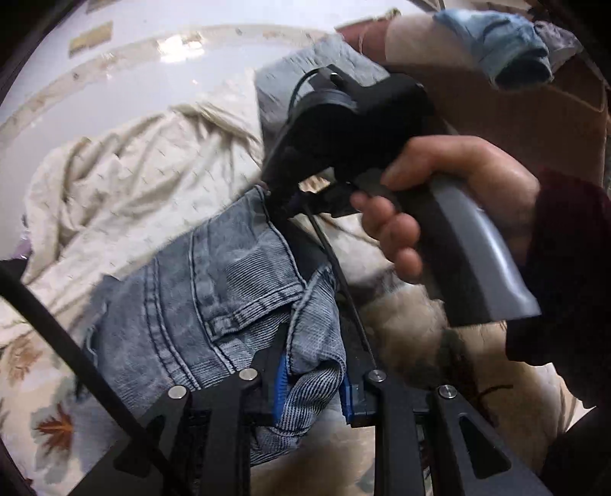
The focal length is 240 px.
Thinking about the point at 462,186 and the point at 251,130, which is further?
the point at 251,130

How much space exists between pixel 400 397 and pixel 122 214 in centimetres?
51.4

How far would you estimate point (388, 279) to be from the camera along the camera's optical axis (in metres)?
0.228

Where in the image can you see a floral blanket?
[42,385]

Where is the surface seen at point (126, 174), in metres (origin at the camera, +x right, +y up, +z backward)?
(-0.390, 0.200, -0.357)

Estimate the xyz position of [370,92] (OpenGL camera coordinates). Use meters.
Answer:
(0.028, 0.080, -0.082)

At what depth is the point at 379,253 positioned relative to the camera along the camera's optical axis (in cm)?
29.9

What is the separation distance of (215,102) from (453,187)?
1.845 ft

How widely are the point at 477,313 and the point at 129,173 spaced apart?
1.898ft

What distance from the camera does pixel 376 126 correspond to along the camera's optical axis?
0.297 ft

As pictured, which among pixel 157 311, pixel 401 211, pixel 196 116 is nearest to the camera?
pixel 401 211

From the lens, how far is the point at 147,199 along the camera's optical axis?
37.8 centimetres

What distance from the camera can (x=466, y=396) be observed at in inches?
5.36

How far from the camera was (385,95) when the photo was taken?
76 millimetres

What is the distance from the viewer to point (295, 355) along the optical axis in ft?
0.304

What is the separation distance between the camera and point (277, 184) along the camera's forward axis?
6.28 inches

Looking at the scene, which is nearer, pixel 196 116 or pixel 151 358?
pixel 151 358

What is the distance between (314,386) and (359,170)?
0.110 metres
